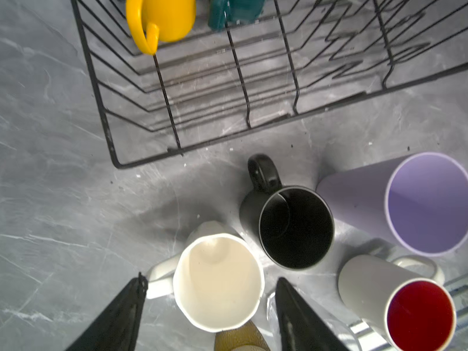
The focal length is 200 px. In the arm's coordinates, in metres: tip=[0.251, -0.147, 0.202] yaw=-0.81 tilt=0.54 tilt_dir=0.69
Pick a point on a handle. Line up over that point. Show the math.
Handle: pixel (405, 261)
Going straight down, the gripper lands at: (202, 225)
Error right in the image ≈ 0.290 m
Error up in the image ≈ -0.049 m
Image right, in the arm's axes = (cos(yaw), sin(yaw)) = (cos(-0.81), sin(-0.81)) = (0.689, -0.724)
Image up, in the arm's axes = (-sin(yaw), cos(yaw)) = (0.724, 0.689)
Move = error right · image right + error up · image up = 0.290 · (0.689, -0.724) + (-0.049) · (0.724, 0.689) = (0.164, -0.244) m
Goal = tip + move = (0.251, -0.147) + (0.164, -0.244) = (0.415, -0.391) m
Distance to move = √(0.164² + (-0.244)²) = 0.294 m
Lined up before the move (within 0.02 m)? 0.294 ≥ 0.02, so no
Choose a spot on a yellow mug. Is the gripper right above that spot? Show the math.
Yellow mug: pixel (167, 17)
Going straight down, the gripper lands at: (202, 225)
Error right in the image ≈ -0.042 m
Error up in the image ≈ 0.239 m
Image right, in the arm's axes = (cos(yaw), sin(yaw)) = (cos(-0.81), sin(-0.81)) = (0.689, -0.724)
Image up, in the arm's axes = (-sin(yaw), cos(yaw)) = (0.724, 0.689)
Move = error right · image right + error up · image up = -0.042 · (0.689, -0.724) + 0.239 · (0.724, 0.689) = (0.144, 0.195) m
Goal = tip + move = (0.251, -0.147) + (0.144, 0.195) = (0.395, 0.048) m
Distance to move = √(0.144² + 0.195²) = 0.242 m
Lined up (within 0.02 m)? 0.242 ≥ 0.02, so no
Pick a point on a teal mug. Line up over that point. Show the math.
Teal mug: pixel (242, 11)
Going straight down, the gripper lands at: (202, 225)
Error right in the image ≈ 0.052 m
Error up in the image ≈ 0.263 m
Image right, in the arm's axes = (cos(yaw), sin(yaw)) = (cos(-0.81), sin(-0.81)) = (0.689, -0.724)
Image up, in the arm's axes = (-sin(yaw), cos(yaw)) = (0.724, 0.689)
Move = error right · image right + error up · image up = 0.052 · (0.689, -0.724) + 0.263 · (0.724, 0.689) = (0.226, 0.144) m
Goal = tip + move = (0.251, -0.147) + (0.226, 0.144) = (0.477, -0.003) m
Distance to move = √(0.226² + 0.144²) = 0.268 m
Lined up before the move (within 0.02 m)? 0.268 ≥ 0.02, so no
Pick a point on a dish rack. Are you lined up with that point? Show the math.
Dish rack: pixel (321, 55)
Going straight down, the gripper lands at: (202, 225)
Error right in the image ≈ 0.183 m
Error up in the image ≈ 0.239 m
Image right, in the arm's axes = (cos(yaw), sin(yaw)) = (cos(-0.81), sin(-0.81)) = (0.689, -0.724)
Image up, in the arm's axes = (-sin(yaw), cos(yaw)) = (0.724, 0.689)
Move = error right · image right + error up · image up = 0.183 · (0.689, -0.724) + 0.239 · (0.724, 0.689) = (0.299, 0.032) m
Goal = tip + move = (0.251, -0.147) + (0.299, 0.032) = (0.550, -0.115) m
Distance to move = √(0.299² + 0.032²) = 0.301 m
Lined up (within 0.02 m)? 0.301 ≥ 0.02, so no
